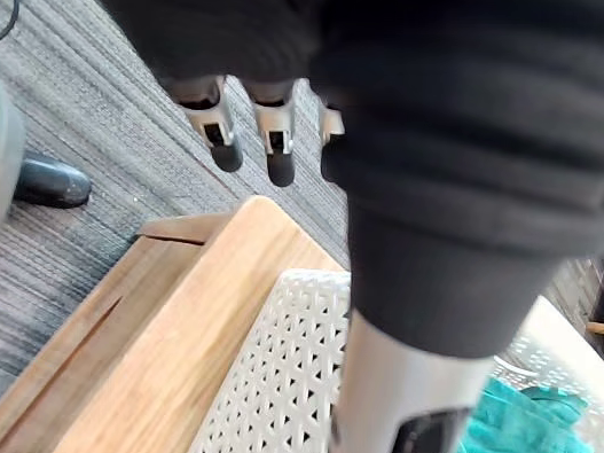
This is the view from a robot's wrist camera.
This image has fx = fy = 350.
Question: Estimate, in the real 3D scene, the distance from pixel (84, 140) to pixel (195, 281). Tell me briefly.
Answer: ~44.0 centimeters

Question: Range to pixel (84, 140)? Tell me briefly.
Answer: 52.7 centimeters or so.

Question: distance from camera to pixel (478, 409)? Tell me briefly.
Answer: Maybe 21.3 centimeters.

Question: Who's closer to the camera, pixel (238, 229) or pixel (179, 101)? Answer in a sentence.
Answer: It's pixel (179, 101).

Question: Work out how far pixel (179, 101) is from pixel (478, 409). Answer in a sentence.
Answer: My estimate is 23.9 centimeters.

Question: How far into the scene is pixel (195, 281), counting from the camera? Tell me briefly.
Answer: Roughly 20.9 centimeters from the viewpoint.

